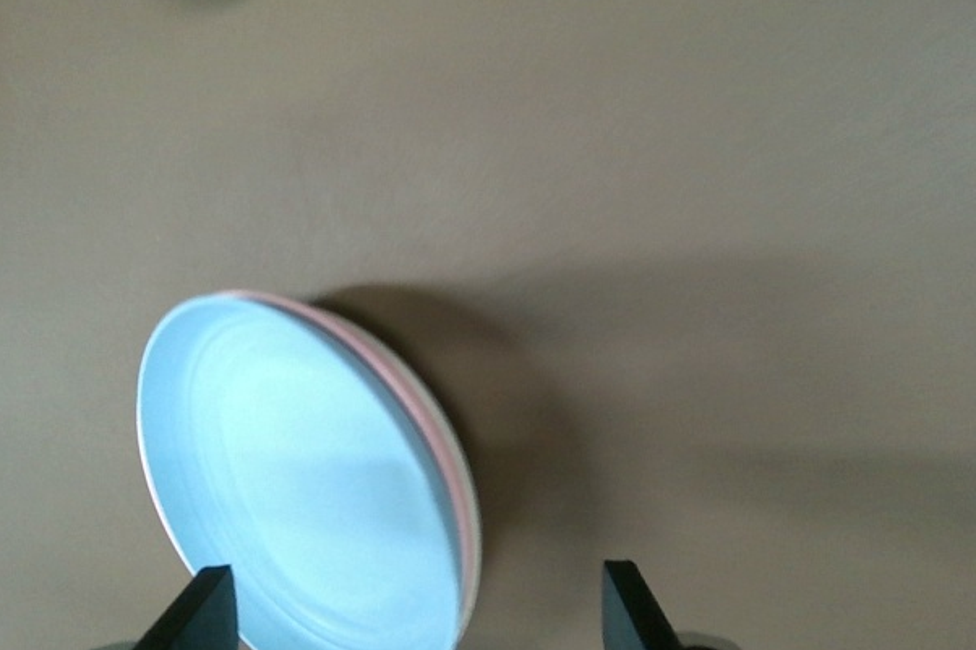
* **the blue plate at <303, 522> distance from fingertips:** 15 centimeters
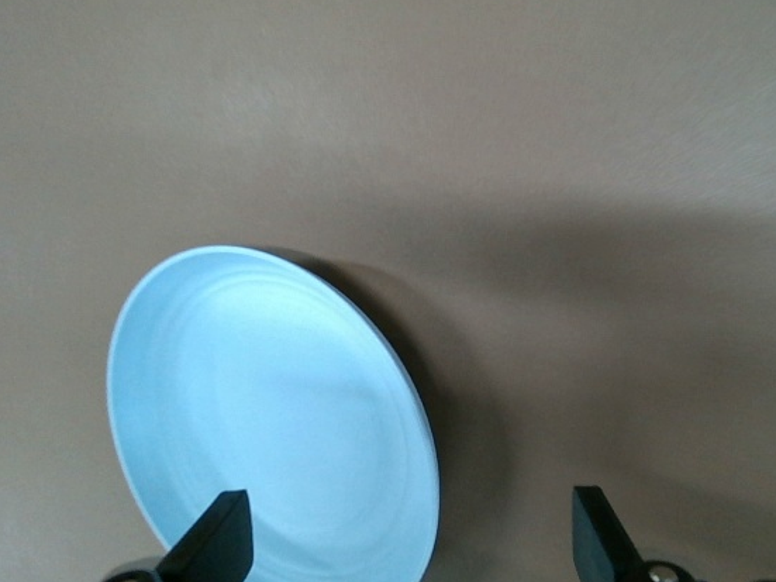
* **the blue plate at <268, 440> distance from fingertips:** 15 centimeters
